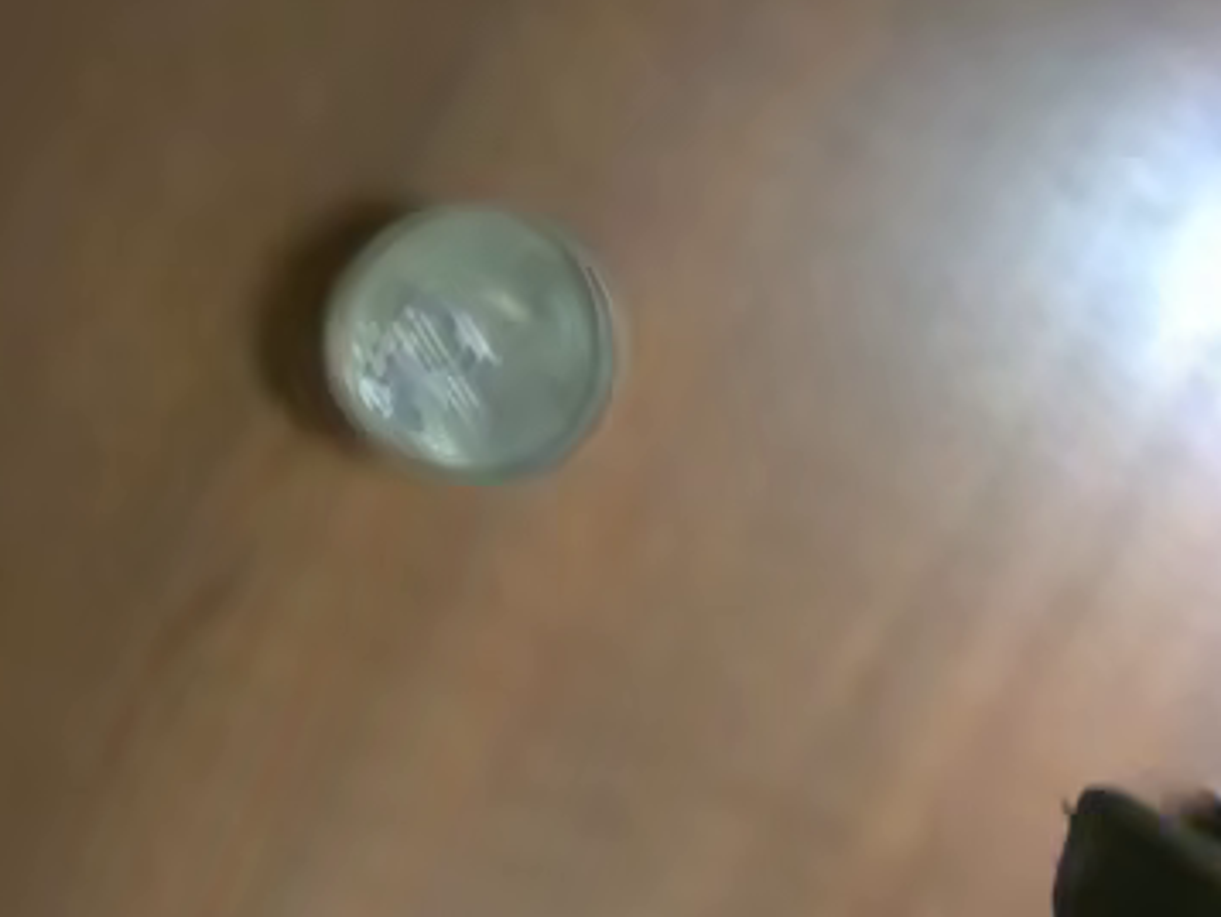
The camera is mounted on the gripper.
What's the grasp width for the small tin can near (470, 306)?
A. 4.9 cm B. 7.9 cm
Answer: B. 7.9 cm
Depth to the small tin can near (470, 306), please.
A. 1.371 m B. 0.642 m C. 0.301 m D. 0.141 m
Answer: C. 0.301 m
